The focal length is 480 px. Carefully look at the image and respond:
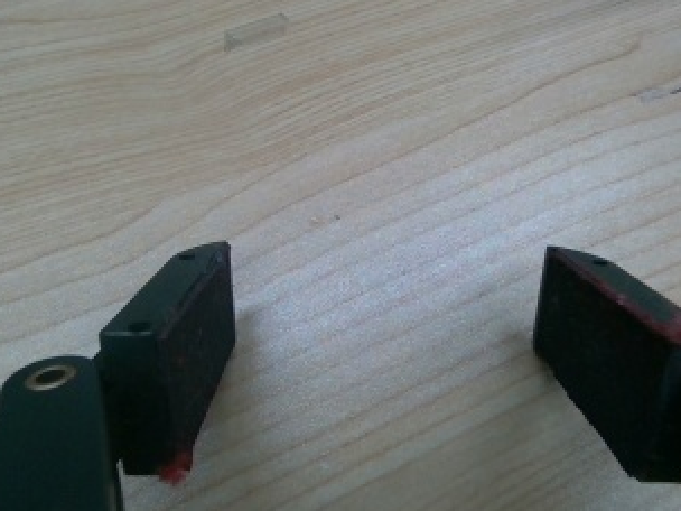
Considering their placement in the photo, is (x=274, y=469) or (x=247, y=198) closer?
(x=274, y=469)

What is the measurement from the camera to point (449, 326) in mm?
109

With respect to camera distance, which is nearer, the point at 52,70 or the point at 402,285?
the point at 402,285

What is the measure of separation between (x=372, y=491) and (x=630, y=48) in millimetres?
156

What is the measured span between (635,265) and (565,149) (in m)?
0.038

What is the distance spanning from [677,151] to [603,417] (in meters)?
0.097

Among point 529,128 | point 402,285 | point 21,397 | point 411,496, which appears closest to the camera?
point 21,397

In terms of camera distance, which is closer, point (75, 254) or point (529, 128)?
point (75, 254)

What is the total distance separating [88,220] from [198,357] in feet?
0.222

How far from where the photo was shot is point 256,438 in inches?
3.81

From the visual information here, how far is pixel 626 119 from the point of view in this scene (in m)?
0.140

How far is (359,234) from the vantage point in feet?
0.394

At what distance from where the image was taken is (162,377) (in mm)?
63

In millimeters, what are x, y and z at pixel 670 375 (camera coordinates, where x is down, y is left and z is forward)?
(16, -44, 63)

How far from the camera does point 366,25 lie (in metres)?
0.158

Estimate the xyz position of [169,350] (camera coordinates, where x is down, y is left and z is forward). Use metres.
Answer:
(0.013, 0.023, 0.064)

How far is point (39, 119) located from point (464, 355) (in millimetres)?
132

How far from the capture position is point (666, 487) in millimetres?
81

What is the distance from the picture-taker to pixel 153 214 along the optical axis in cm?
12.2

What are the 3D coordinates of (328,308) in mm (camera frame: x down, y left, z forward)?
(12, 3, 111)

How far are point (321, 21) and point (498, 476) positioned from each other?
0.467 feet

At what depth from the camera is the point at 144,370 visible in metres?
0.063

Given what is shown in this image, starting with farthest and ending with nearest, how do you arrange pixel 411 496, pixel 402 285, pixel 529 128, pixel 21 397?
1. pixel 529 128
2. pixel 402 285
3. pixel 411 496
4. pixel 21 397
